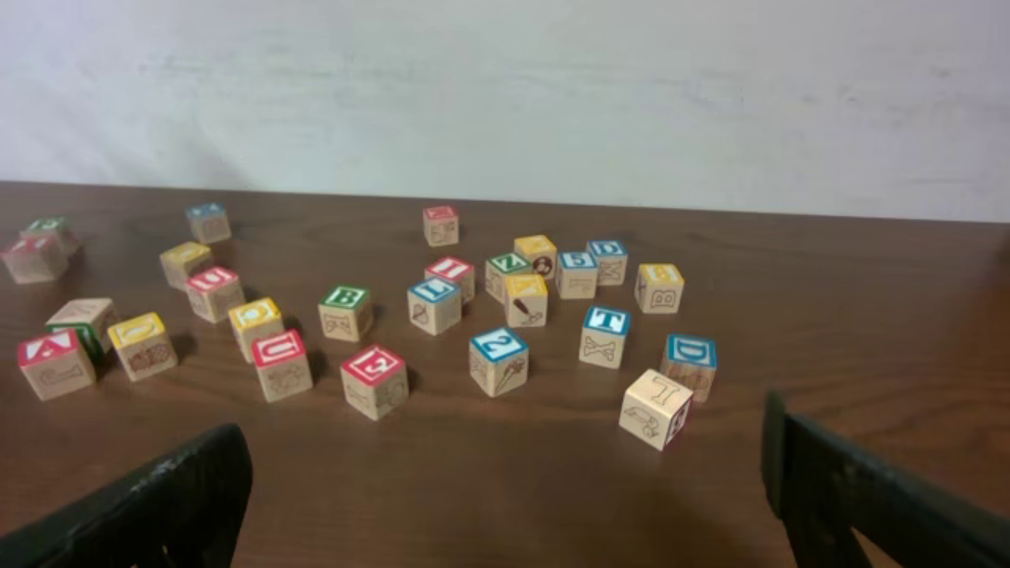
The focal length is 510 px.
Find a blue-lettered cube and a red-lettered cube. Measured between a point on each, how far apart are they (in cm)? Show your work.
Blue-lettered cube: at (499, 349), depth ≈ 33.3 cm
Red-lettered cube: at (373, 371), depth ≈ 31.4 cm
Offset in the image plane ≈ 7.8 cm
Depth offset = 33.3 - 31.4 = 1.9 cm
Distance = √(offset in the image plane² + depth offset²) = √(7.8² + 1.9²) = 8.0 cm
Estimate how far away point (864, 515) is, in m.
0.070
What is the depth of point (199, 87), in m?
0.574
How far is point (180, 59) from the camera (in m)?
0.560
